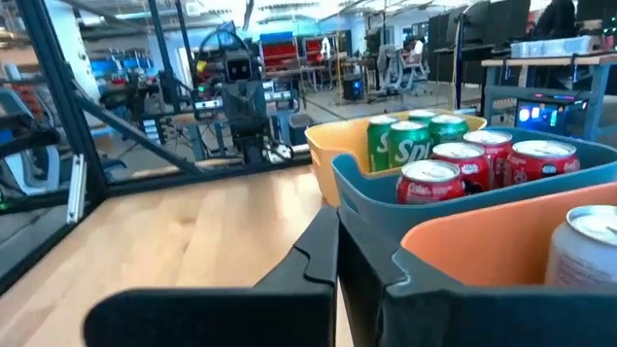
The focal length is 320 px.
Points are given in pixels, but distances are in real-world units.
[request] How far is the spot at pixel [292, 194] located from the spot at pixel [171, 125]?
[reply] My estimate is 1.78 m.
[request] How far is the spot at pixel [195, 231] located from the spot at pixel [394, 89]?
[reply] My estimate is 5.26 m.
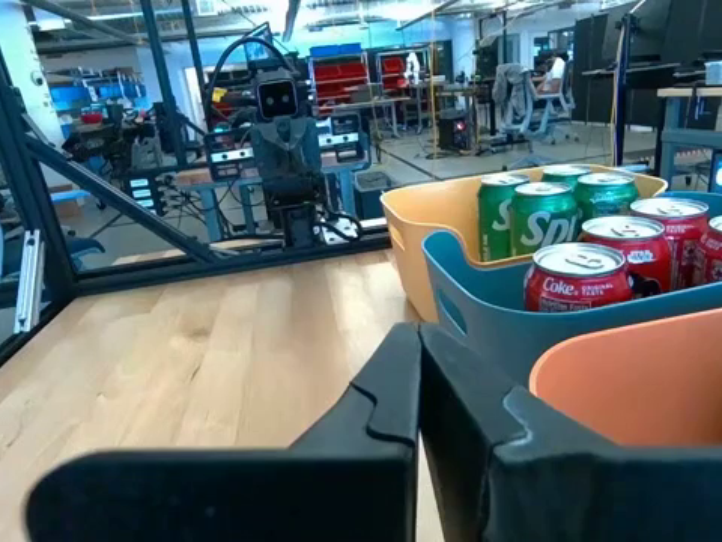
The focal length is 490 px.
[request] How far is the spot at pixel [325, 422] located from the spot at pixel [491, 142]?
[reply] My estimate is 5.51 m.
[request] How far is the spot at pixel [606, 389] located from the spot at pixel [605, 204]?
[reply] My estimate is 0.30 m.
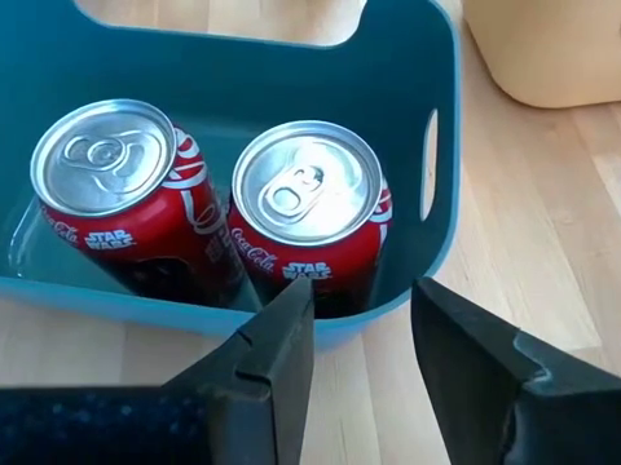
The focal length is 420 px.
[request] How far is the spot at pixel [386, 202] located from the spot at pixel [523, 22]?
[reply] My estimate is 0.21 m.
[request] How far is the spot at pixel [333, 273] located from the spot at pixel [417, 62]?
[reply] My estimate is 0.14 m.
